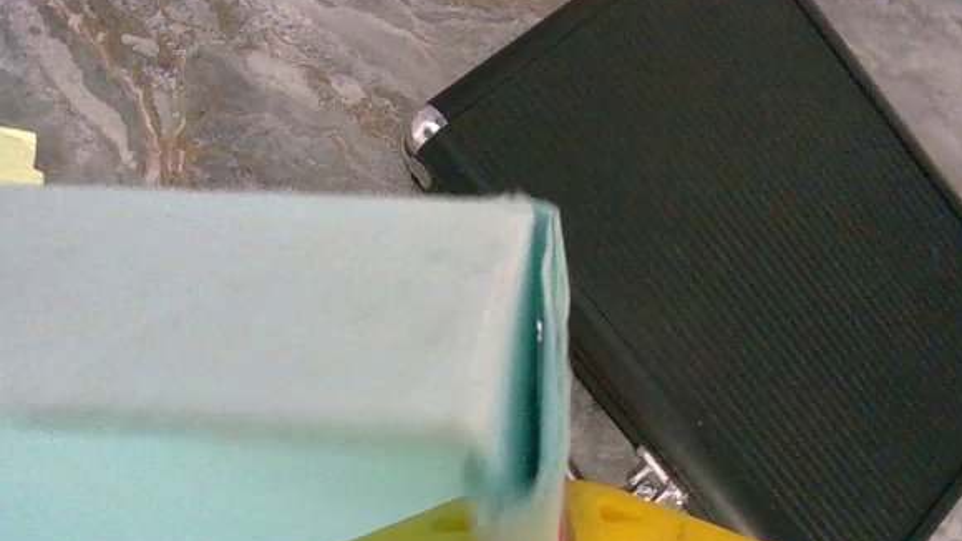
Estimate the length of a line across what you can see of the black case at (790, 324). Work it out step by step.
Physical size: about 29.0 cm
Edges: (555, 12), (938, 521)
Size in the image = sqrt((938 - 555)^2 + (521 - 12)^2) = 637 px
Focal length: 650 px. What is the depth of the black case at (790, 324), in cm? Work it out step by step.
Depth = focal length * physical size / size in the image = 650 * 29.0 / 637 = 29.6 cm
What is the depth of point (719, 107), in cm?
29.4
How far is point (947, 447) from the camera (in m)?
0.304
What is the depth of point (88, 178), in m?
0.285
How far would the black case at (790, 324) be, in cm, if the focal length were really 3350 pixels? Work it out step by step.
Depth = focal length * physical size / size in the image = 3350 * 29.0 / 637 = 152.5 cm
